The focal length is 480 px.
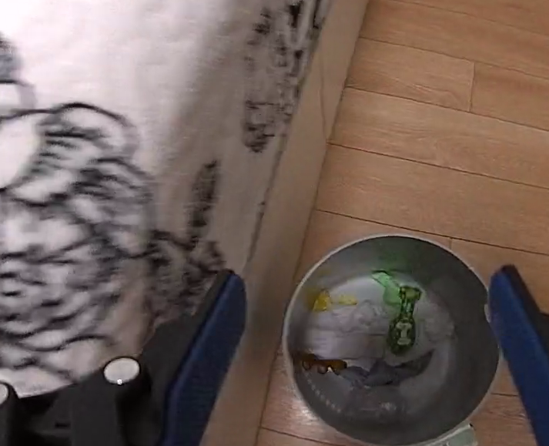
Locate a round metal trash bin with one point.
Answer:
(468, 398)

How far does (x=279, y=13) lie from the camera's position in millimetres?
267

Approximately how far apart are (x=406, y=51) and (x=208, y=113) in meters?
0.78

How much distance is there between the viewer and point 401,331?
69.8cm

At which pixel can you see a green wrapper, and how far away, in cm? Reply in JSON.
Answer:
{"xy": [403, 325], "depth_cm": 69.8}

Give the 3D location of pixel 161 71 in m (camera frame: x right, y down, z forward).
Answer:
(-0.045, -0.056, 0.170)

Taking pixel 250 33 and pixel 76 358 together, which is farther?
pixel 250 33

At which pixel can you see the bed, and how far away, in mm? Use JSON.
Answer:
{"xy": [18, 44], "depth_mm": 148}

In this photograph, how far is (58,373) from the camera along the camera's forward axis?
0.14 m

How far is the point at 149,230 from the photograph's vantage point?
6.92 inches

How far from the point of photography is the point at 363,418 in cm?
64.3

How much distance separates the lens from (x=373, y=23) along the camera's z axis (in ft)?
2.94

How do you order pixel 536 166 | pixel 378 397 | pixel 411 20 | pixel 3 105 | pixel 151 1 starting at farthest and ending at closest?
pixel 411 20 > pixel 536 166 > pixel 378 397 > pixel 151 1 > pixel 3 105

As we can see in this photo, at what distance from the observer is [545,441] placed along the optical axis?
70 mm

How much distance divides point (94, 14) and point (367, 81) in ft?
2.51

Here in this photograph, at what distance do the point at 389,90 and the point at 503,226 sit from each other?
0.33 meters

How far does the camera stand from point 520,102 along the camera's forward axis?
2.638 feet

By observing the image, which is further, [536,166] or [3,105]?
[536,166]

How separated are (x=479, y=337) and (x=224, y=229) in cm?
37.9

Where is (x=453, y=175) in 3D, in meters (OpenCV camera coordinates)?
(0.311, -0.080, 0.780)
